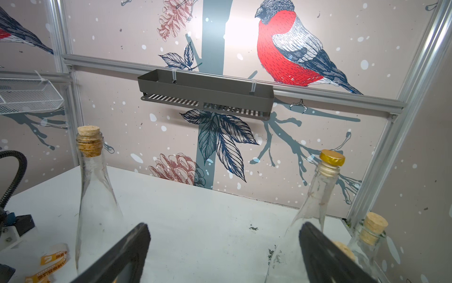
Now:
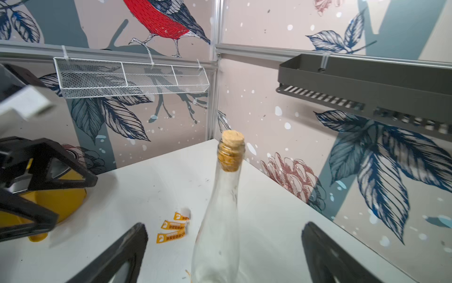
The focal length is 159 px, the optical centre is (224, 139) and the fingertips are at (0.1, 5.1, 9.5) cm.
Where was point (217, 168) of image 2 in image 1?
[81, 159]
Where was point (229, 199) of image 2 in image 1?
[101, 180]
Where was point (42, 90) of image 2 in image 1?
out of view
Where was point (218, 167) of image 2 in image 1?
[81, 157]
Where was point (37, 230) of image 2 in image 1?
out of view
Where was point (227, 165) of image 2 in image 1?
[89, 152]
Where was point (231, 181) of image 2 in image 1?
[97, 164]
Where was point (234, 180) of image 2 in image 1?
[100, 163]
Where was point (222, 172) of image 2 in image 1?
[86, 159]
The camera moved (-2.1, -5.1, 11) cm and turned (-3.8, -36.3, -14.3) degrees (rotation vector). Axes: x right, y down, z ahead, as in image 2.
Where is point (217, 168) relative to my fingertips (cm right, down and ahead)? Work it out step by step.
Same point in image 1: (81, 159)
Lens distortion: small
Corrected for the turn = (81, 159) rotated by (3.8, 36.3, 14.3) degrees = (208, 128)
Parallax in y = 128 - 168 = -40 px
Pixels from centre = 128 - 139 = -11 px
Depth = (focal length · move down - pixels from centre · move ahead) / parallax = (159 · (-5.1) - (-11) · 11) / (-40) = (-810.9 - (-121)) / (-40) = -689.9 / (-40) = 17.2 cm
Right of the camera ≈ -0.8 cm
Down from the camera ≈ 2.9 cm
From the fingertips = (right, down, depth) - fingertips = (-0.8, 2.9, 17.2) - (0.1, 5.1, 9.5) = (-0.9, -2.2, 7.7) cm
Would closing now pinch that exact spot? no
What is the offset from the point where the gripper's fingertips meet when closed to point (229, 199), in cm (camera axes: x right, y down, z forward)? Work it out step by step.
Same point in image 1: (101, 180)
Lens distortion: small
Corrected for the turn = (101, 180) rotated by (3.8, 36.3, 14.3) degrees = (216, 148)
Parallax in y = 148 - 199 = -51 px
Pixels from centre = 148 - 139 = 9 px
Depth = (focal length · move down - pixels from centre · move ahead) / parallax = (159 · (-5.1) - 9 · 11) / (-51) = (-810.9 - 99) / (-51) = -909.9 / (-51) = 17.8 cm
Right of the camera ≈ 0.5 cm
Down from the camera ≈ 6.2 cm
From the fingertips = (right, down, depth) - fingertips = (0.5, 6.2, 17.8) - (0.1, 5.1, 9.5) = (0.4, 1.1, 8.3) cm
Would closing now pinch that exact spot? no
